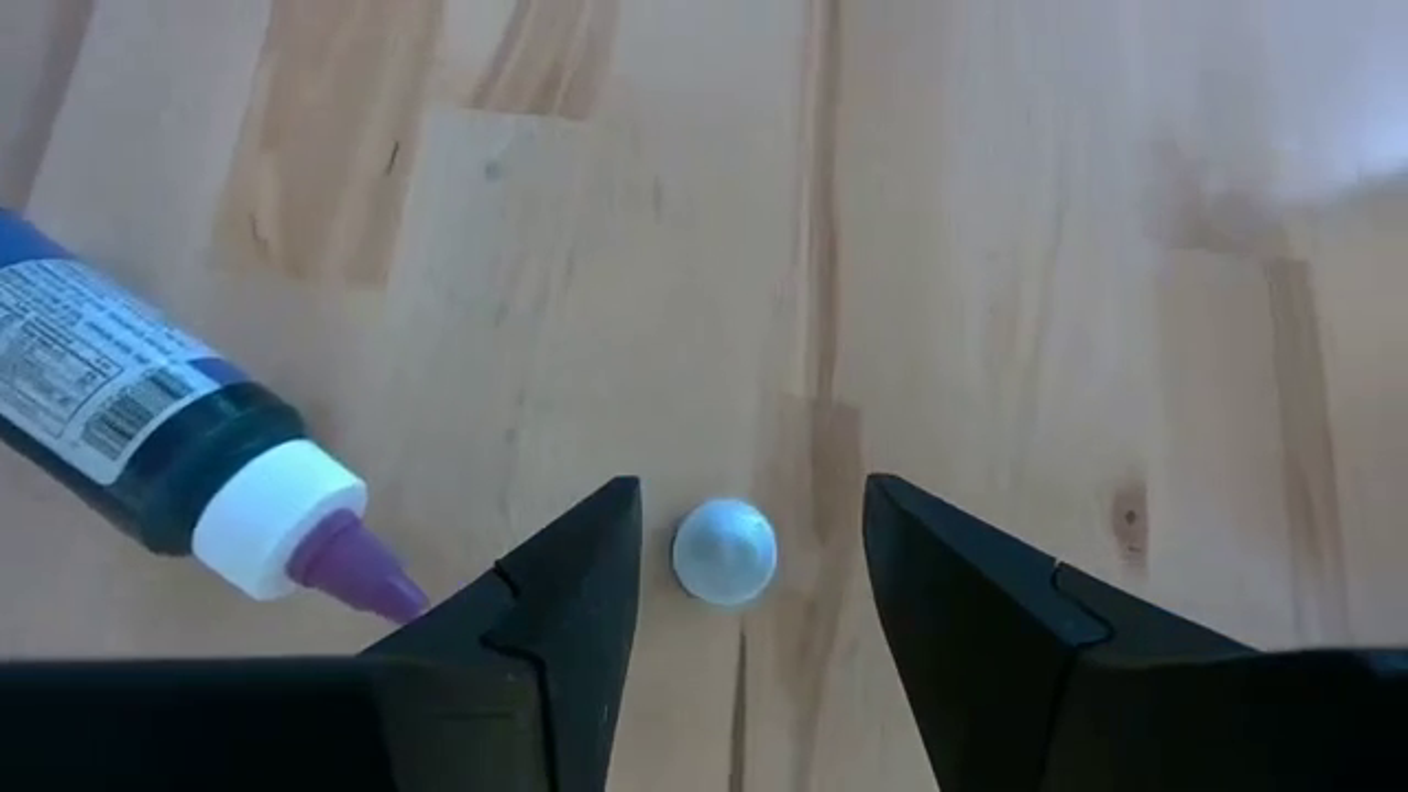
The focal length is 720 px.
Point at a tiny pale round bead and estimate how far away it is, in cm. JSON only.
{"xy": [722, 548], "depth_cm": 14.6}
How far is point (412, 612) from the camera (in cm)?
13.1
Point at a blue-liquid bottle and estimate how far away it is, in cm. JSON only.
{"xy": [152, 441], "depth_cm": 12.2}
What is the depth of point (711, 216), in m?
0.17
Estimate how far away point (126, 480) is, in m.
0.12
